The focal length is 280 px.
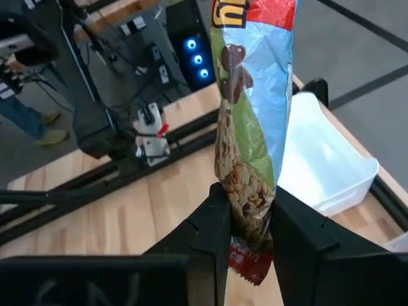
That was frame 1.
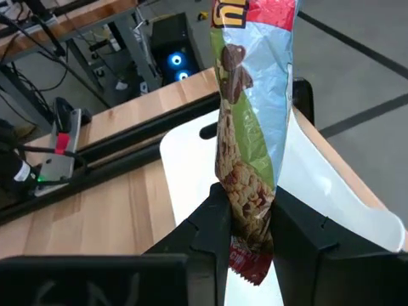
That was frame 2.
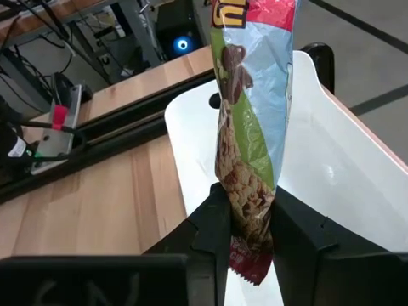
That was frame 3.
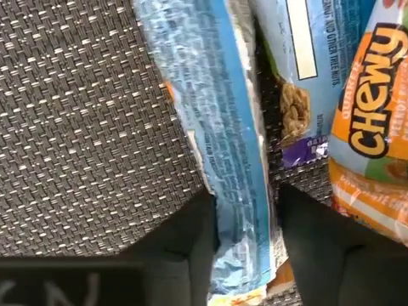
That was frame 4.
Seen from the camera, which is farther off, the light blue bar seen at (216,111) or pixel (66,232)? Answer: Pixel (66,232).
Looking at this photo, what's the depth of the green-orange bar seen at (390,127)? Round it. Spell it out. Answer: Seven centimetres.
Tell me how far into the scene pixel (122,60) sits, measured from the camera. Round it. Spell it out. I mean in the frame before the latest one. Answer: Two hundred eight centimetres.
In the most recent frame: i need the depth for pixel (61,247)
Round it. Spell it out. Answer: Twelve centimetres.
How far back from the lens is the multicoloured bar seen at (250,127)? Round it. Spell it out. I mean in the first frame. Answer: Nine centimetres.
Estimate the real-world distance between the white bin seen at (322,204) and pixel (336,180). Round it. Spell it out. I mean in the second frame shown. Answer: Four centimetres.
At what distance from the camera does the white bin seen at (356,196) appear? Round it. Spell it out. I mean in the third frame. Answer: Twenty-one centimetres.
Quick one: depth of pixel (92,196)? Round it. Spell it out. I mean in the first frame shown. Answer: Sixty centimetres.
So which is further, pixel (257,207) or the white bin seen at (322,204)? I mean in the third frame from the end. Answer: The white bin seen at (322,204).
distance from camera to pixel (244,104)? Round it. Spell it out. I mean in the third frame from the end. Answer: Eight centimetres.
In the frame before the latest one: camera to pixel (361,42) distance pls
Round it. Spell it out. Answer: One hundred seventy-two centimetres.
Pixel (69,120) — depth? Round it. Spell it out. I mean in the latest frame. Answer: Eleven centimetres.
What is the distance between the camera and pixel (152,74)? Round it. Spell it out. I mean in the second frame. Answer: One hundred forty-two centimetres.
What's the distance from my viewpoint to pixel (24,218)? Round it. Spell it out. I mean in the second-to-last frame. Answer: Thirty-four centimetres.
